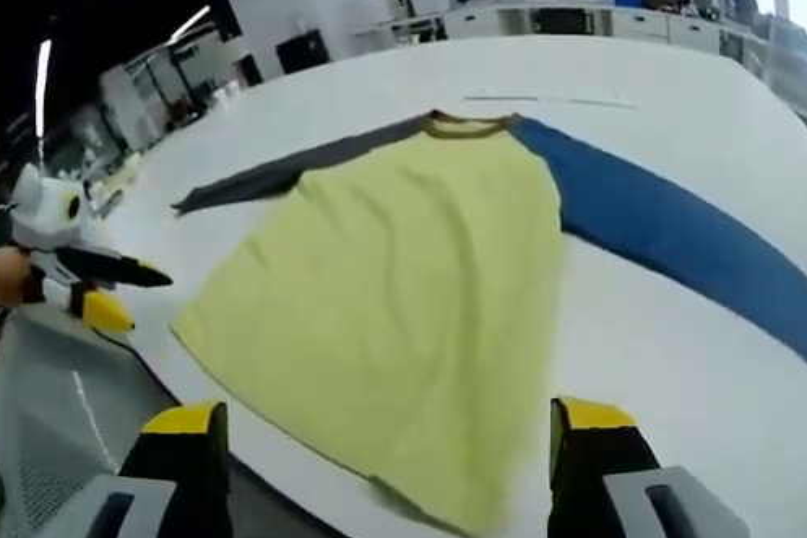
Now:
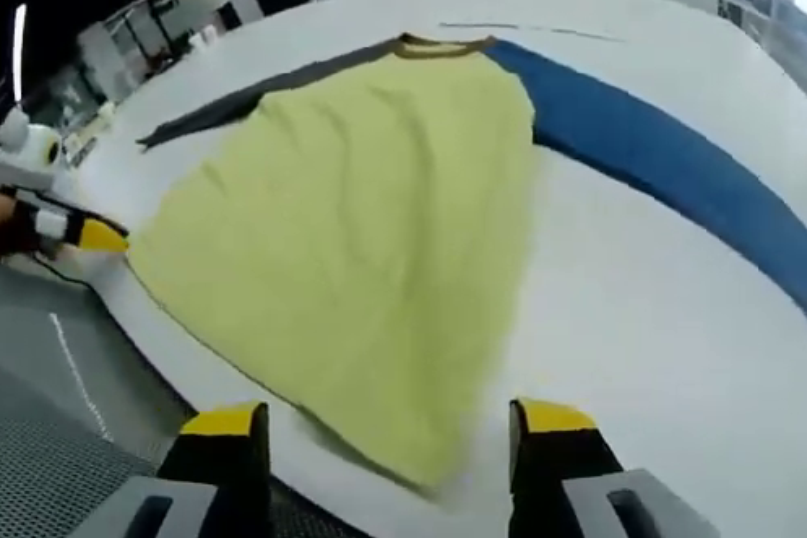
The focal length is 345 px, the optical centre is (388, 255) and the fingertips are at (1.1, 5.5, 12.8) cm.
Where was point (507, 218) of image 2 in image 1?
[541, 308]
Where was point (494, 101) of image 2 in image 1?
[522, 186]
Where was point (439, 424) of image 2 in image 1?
[486, 480]
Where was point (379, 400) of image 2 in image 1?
[438, 470]
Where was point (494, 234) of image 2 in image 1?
[530, 324]
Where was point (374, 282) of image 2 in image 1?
[420, 367]
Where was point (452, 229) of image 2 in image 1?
[490, 315]
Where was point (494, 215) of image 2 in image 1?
[530, 307]
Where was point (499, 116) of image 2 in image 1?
[528, 202]
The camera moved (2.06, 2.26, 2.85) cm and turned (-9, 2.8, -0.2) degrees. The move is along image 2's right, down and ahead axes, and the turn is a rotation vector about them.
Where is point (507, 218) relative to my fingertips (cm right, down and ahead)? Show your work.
In image 1: (541, 308)
Lens distortion: too large to triangulate
Depth ≈ 17.8 cm
Right of the camera ≈ 6.5 cm
Down from the camera ≈ -2.0 cm
Offset = (right, down, depth) - fingertips = (6.5, -2.0, 17.8) - (1.1, 5.5, 12.8) = (5.4, -7.5, 5.0) cm
If I closed now, would that point be between the fingertips? no
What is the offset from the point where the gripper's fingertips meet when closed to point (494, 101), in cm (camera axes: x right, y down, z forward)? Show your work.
In image 1: (522, 186)
Lens distortion: too large to triangulate
Depth ≈ 25.4 cm
Right of the camera ≈ 8.8 cm
Down from the camera ≈ -12.7 cm
Offset = (right, down, depth) - fingertips = (8.8, -12.7, 25.4) - (1.1, 5.5, 12.8) = (7.7, -18.2, 12.6) cm
If I closed now, would that point be between the fingertips? no
